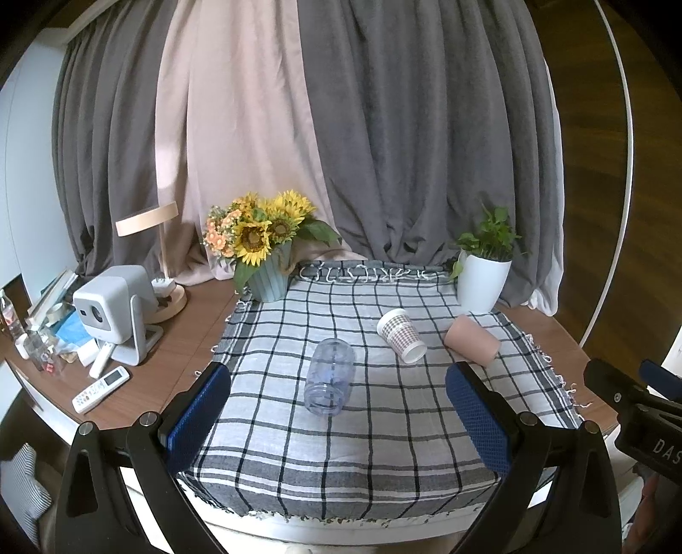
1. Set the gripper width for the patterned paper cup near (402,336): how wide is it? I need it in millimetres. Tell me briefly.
Measured across, the patterned paper cup near (402,336) comes to 57mm.
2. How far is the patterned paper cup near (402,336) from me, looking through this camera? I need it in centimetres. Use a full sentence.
The distance between the lens and the patterned paper cup near (402,336) is 46.4cm.
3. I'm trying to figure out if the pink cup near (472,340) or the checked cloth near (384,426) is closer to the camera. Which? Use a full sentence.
Of the pink cup near (472,340) and the checked cloth near (384,426), nearest the camera position is the checked cloth.
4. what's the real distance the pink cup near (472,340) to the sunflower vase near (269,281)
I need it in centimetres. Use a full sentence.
The straight-line distance between the pink cup near (472,340) and the sunflower vase near (269,281) is 47.7cm.
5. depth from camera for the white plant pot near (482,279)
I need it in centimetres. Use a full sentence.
The white plant pot near (482,279) appears at a camera distance of 55.8cm.
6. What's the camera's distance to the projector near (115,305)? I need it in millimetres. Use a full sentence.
The distance from the camera to the projector near (115,305) is 366mm.
